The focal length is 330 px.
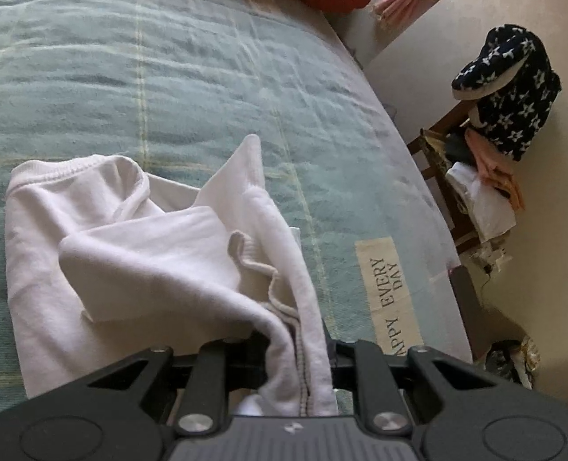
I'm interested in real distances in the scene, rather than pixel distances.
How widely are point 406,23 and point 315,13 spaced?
1188 millimetres

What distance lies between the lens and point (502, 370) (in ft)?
3.392

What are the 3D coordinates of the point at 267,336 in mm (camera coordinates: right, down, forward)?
(-5, 32, 98)

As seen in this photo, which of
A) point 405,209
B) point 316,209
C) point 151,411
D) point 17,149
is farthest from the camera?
point 405,209

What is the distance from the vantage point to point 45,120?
0.198m

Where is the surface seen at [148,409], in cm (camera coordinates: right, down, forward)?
(-3.2, 4.2, 6.5)

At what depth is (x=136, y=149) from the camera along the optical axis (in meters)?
0.236

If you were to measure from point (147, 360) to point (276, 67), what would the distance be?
423 mm

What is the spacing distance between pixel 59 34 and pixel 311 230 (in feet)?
1.105

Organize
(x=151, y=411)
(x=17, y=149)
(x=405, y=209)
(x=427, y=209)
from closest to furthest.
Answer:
(x=151, y=411) → (x=17, y=149) → (x=405, y=209) → (x=427, y=209)

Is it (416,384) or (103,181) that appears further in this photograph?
(103,181)

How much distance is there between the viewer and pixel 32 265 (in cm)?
13.8

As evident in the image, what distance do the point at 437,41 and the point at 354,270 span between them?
1508 millimetres

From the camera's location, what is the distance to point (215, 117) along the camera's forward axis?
30.4 centimetres

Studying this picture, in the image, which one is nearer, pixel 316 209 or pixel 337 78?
pixel 316 209

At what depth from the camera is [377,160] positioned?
0.445 metres

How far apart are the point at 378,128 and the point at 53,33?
1.564ft

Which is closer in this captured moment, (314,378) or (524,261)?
(314,378)

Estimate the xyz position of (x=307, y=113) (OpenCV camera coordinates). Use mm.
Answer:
(29, -148, 400)

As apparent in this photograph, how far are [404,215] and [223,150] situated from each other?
0.848ft

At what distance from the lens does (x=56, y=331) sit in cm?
13.0

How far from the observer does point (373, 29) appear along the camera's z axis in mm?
1641

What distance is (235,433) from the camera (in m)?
0.055
